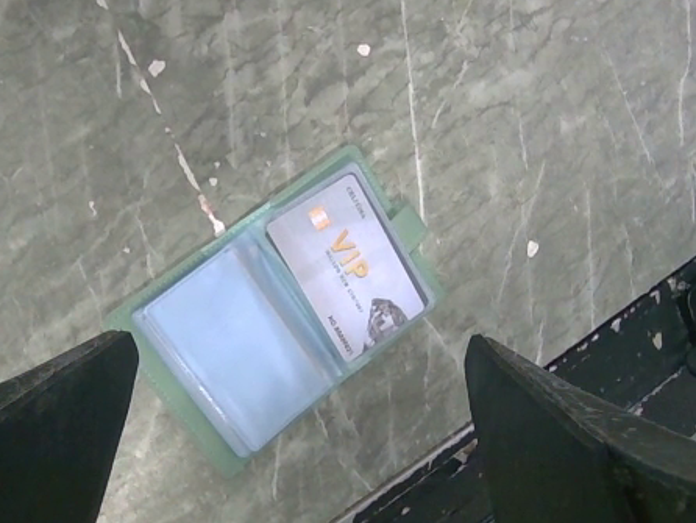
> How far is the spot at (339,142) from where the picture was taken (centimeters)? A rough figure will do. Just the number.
33
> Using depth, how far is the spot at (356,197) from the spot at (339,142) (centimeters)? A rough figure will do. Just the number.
3
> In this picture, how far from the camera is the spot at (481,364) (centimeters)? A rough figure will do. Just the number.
13
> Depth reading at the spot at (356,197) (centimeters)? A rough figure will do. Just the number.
32
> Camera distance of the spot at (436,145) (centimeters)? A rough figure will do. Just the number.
36
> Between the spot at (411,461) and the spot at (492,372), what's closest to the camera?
spot at (492,372)
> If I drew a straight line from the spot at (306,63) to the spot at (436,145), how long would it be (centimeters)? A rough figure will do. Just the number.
9
